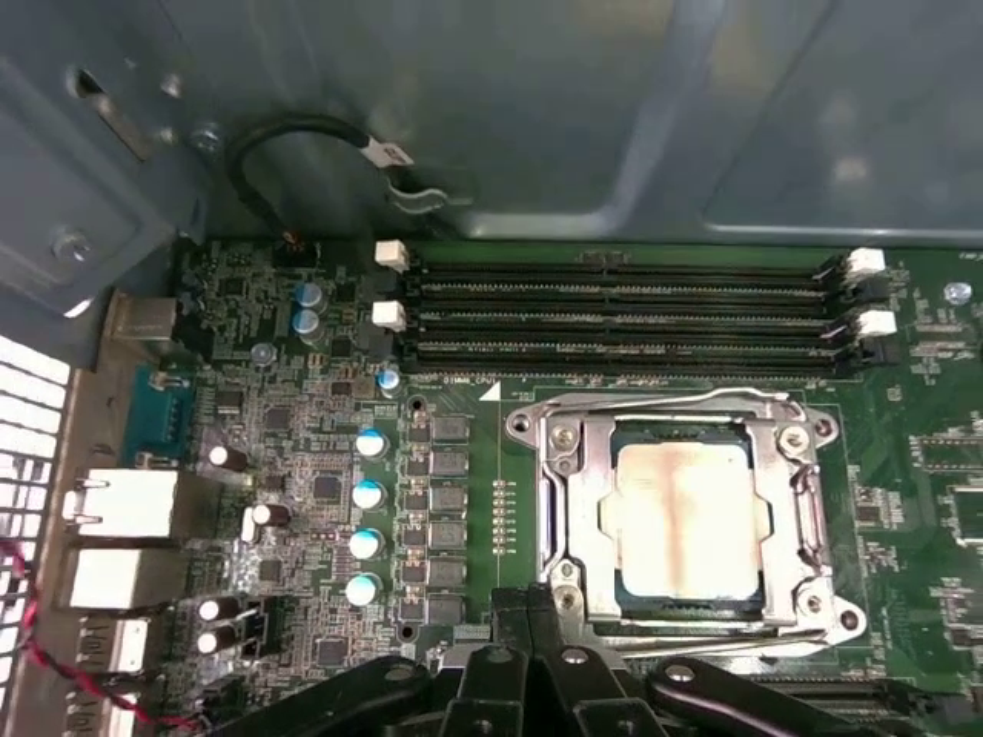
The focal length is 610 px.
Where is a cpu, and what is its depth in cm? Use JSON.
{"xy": [687, 518], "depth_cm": 17.4}
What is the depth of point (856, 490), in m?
0.185
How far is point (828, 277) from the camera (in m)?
0.195
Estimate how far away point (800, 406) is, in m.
0.188
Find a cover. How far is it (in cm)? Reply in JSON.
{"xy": [805, 521], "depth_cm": 17.7}
